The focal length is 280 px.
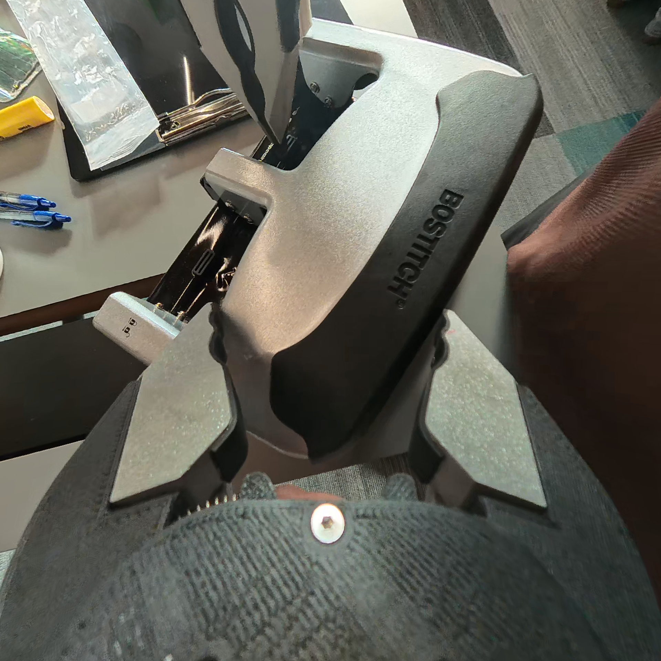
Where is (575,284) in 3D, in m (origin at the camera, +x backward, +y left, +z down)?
(-0.147, -0.129, -0.024)

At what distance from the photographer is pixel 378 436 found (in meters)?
0.193

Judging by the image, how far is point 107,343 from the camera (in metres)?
0.224

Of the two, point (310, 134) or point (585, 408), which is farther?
point (310, 134)

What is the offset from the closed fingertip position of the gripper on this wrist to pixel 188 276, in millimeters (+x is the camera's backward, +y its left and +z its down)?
(-45, 101, -23)

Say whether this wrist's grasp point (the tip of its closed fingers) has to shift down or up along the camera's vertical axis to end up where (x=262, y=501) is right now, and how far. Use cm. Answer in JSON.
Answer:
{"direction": "down", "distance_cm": 4.8}

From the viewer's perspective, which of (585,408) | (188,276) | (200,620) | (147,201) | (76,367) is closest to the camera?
(200,620)

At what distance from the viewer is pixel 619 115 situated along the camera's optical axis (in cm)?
108.7

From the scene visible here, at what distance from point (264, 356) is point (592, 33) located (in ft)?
6.560

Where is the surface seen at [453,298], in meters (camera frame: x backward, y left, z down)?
(-0.207, -0.092, -0.024)

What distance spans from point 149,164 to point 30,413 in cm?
23.1

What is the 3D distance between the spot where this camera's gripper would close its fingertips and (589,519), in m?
0.122

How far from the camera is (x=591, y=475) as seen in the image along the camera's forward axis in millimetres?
61

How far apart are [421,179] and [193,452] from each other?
0.146 meters

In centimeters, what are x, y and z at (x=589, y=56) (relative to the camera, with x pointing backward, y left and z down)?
(-115.3, -107.8, -114.0)

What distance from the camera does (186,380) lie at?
3.37 inches

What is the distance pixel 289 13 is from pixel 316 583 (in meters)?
0.215

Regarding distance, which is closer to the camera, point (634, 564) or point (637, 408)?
point (634, 564)

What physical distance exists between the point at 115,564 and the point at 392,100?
0.211m

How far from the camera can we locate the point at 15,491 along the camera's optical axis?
8.14 inches

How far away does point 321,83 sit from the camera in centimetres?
19.8

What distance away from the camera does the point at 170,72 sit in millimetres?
268

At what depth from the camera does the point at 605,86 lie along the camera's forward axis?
3.667 ft

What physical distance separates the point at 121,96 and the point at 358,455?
1.257ft

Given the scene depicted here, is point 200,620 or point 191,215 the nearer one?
point 200,620

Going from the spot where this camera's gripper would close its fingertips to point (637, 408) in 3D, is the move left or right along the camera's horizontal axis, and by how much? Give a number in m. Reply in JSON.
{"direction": "right", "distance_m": 0.141}

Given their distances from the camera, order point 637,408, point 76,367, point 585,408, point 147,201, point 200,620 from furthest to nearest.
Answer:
point 147,201
point 76,367
point 585,408
point 637,408
point 200,620
